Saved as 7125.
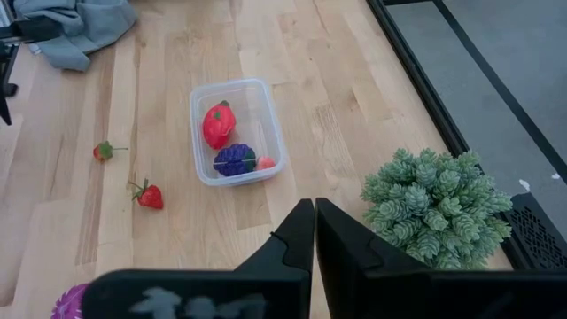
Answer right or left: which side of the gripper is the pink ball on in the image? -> left
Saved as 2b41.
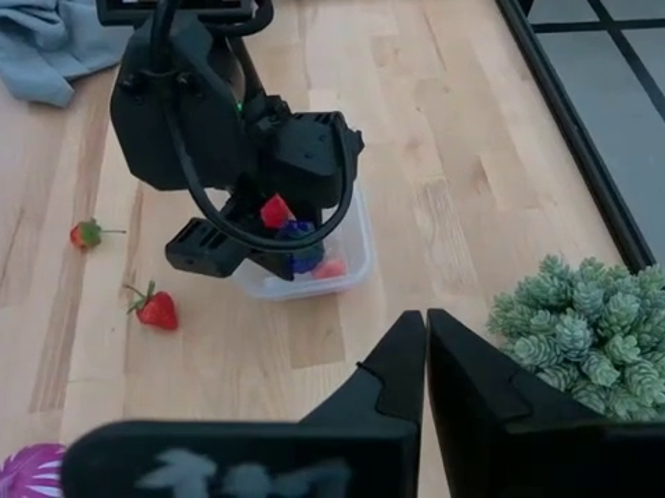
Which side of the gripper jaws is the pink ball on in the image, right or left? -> left
